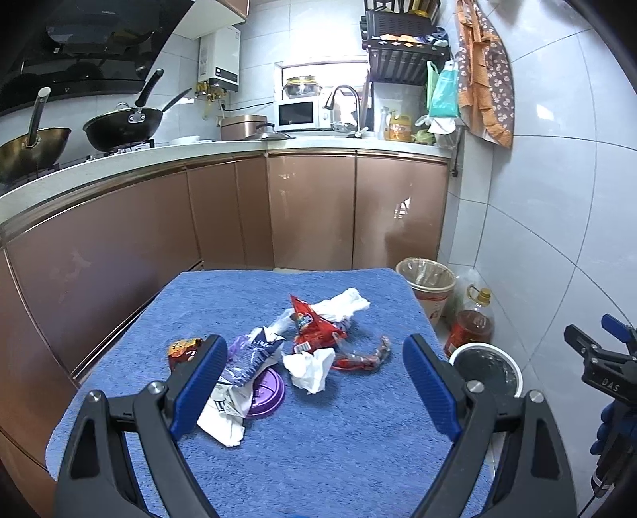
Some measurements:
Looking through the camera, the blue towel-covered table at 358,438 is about 23.2 cm away.
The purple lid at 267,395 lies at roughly 27.4 cm from the camera.
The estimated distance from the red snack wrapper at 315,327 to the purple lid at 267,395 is 12.0 cm.
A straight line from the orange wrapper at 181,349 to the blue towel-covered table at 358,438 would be 25.5 cm long.
